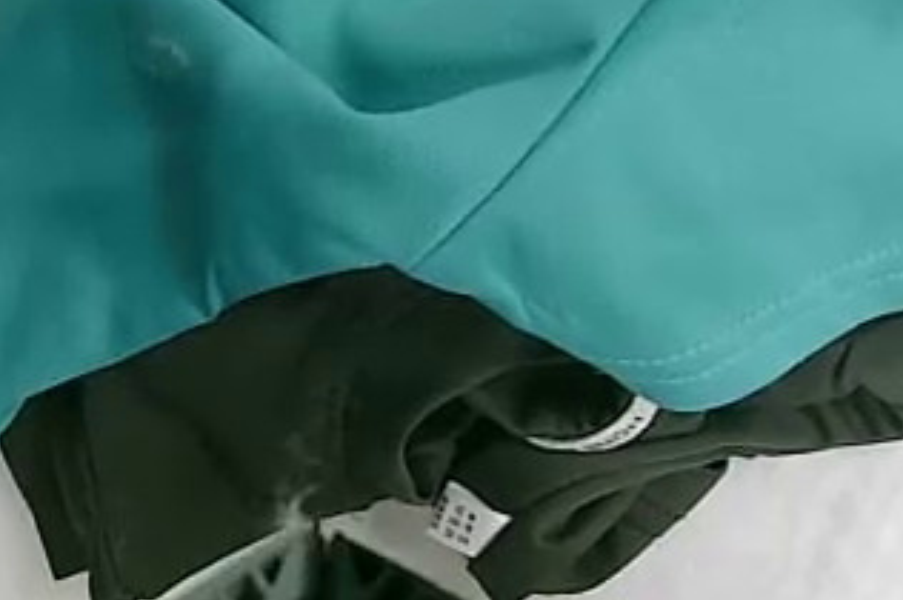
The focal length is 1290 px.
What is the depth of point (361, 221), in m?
0.210
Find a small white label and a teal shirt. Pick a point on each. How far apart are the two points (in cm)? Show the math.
Small white label: pixel (467, 527), depth ≈ 27.0 cm
Teal shirt: pixel (555, 21), depth ≈ 21.8 cm
Offset in the image plane ≈ 9.4 cm
Depth offset = 27.0 - 21.8 = 5.2 cm
Distance = √(offset in the image plane² + depth offset²) = √(9.4² + 5.2²) = 10.7 cm
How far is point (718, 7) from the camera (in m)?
0.217
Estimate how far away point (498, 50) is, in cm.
22.0
